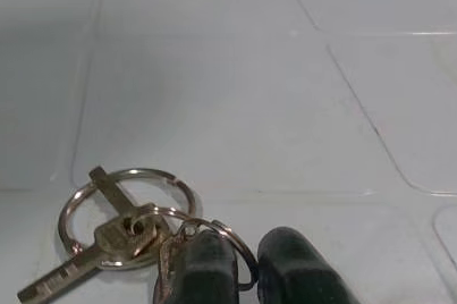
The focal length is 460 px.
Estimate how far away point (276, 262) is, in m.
0.09
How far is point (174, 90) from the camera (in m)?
0.18
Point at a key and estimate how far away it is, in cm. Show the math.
Position in the image: (120, 244)
Opposite edges: (18, 295), (151, 222)
Span in pixels = √((151 − 18)² + (295 − 222)²) = 152 px
Real span ≈ 3.7 cm
Depth = focal length × real span / span in pixels = 460 × 3.7 / 152 = 11.2 cm
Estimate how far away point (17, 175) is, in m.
0.15
